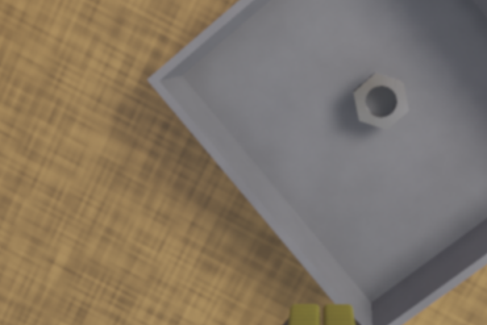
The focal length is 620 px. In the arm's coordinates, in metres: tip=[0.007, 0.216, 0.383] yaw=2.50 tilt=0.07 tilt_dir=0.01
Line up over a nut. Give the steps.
Nut: at (388, 116)
Going straight down, the gripper lands at: (346, 128)
Offset right in the image ≈ 0.027 m
Offset up in the image ≈ 0.010 m
Image right, in the arm's axes = (cos(yaw), sin(yaw)) = (cos(2.50), sin(2.50)) = (-0.801, 0.598)
Image up, in the arm's axes = (-sin(yaw), cos(yaw)) = (-0.598, -0.801)
Move = offset right × image right + offset up × image up = 0.027 × (-0.801, 0.598) + 0.010 × (-0.598, -0.801) = (-0.028, 0.008) m
Target = tip + move = (0.007, 0.216) + (-0.028, 0.008) = (-0.021, 0.224) m
Length of the move = √((-0.028)² + 0.008²) = 0.029 m
Lined up before moving (within 0.02 m)? 0.029 ≥ 0.02, so no
